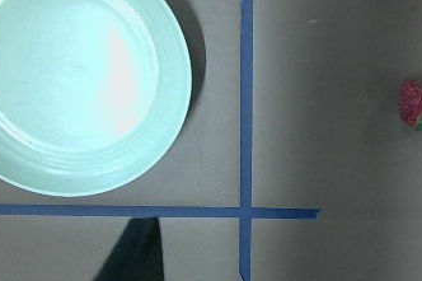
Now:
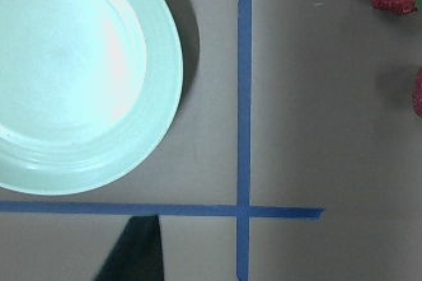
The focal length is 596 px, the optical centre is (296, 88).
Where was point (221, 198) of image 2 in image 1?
[226, 201]
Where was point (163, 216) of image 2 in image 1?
[168, 218]
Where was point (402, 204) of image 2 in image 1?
[391, 204]
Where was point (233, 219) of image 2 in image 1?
[236, 220]
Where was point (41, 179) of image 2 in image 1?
[60, 182]
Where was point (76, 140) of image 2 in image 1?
[93, 146]
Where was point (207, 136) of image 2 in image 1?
[213, 142]
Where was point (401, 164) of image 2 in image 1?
[389, 167]
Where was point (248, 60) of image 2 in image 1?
[250, 72]
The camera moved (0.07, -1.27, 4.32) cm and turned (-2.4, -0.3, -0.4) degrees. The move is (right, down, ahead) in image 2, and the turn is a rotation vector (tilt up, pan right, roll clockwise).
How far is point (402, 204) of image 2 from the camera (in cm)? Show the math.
Same point in image 1: (391, 204)
Lens distortion: small
With the camera's turn undone = (391, 204) rotated by (2.4, 0.3, 0.4) degrees = (393, 179)
Shift in y = 179 − 204 = -25 px
Pixels from centre = 179 − 88 = 91 px
Depth = (focal length × move down − pixels from centre × move ahead) / shift = (596 × (-1.27) − 91 × 4.32) / (-25) = (-756.92 − 393.12) / (-25) = -1150.04 / (-25) = 46.0 cm
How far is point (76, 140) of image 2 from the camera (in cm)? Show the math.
Same point in image 1: (93, 146)
Lens distortion: small
With the camera's turn undone = (93, 146) rotated by (2.4, 0.3, 0.4) degrees = (97, 119)
Shift in x = 97 − 76 = 21 px
Pixels from centre = 97 − 296 = -199 px
Depth = (focal length × move right − pixels from centre × move ahead) / shift = (596 × 0.07 − (-199) × 4.32) / 21 = (41.72 − (-859.68)) / 21 = 901.4 / 21 = 42.9 cm
